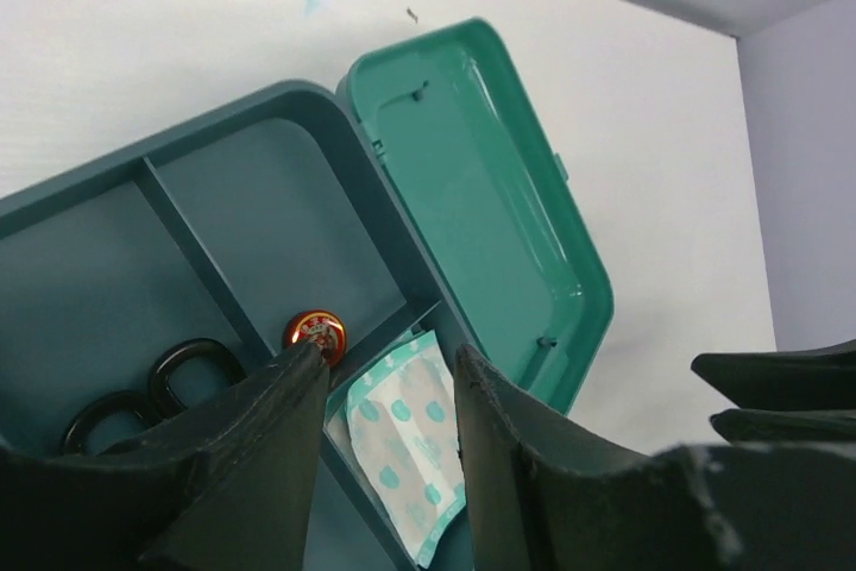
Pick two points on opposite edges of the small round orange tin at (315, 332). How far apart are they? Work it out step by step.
Physical span ≈ 2.5 cm
Endpoints: (290, 322), (346, 346)
Span in the image = √((346 - 290)² + (346 - 322)²) = 61 px
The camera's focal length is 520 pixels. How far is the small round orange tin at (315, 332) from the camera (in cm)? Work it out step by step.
Depth = focal length · physical span / span in the image = 520 · 2.5 / 61 = 21.3 cm
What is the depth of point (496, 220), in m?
0.32
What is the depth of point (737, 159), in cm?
68.4
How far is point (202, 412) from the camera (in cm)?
9.2
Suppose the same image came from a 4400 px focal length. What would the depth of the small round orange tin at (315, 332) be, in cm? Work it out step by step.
Depth = focal length · physical span / span in the image = 4400 · 2.5 / 61 = 180.3 cm
